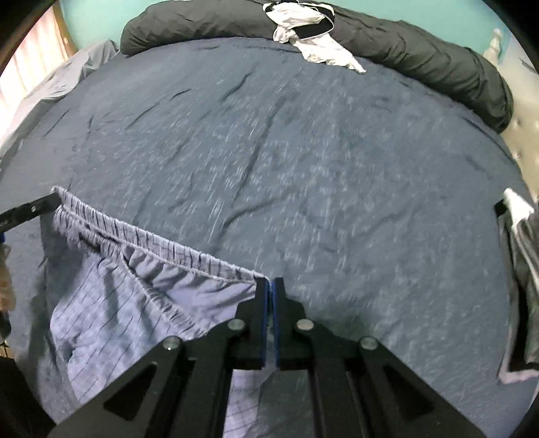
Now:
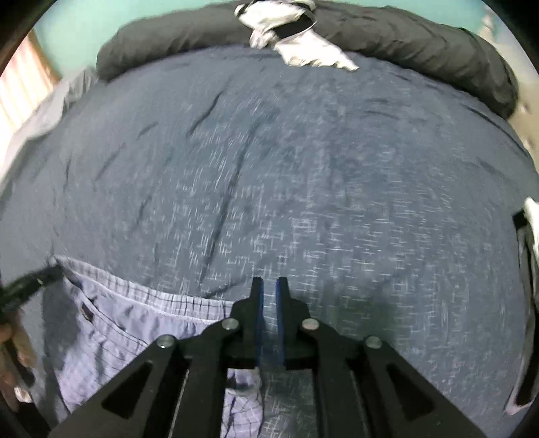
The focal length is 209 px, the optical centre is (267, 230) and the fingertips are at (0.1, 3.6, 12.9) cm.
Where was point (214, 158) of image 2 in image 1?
[246, 118]
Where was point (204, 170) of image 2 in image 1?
[238, 126]
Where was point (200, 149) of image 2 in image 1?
[233, 111]
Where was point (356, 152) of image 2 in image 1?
[361, 130]
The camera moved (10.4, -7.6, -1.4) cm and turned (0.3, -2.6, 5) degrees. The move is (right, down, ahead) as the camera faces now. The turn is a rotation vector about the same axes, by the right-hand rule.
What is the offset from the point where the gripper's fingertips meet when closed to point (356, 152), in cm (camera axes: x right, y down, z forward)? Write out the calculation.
In image 1: (361, 130)
Lens distortion: too large to triangulate
Depth ≈ 27.1 cm
Right of the camera ≈ 13.0 cm
Down from the camera ≈ -11.5 cm
Offset = (right, down, depth) − fingertips = (13.0, -11.5, 27.1) − (0.1, 3.6, 12.9) = (12.9, -15.1, 14.2) cm
Between the fingers? no
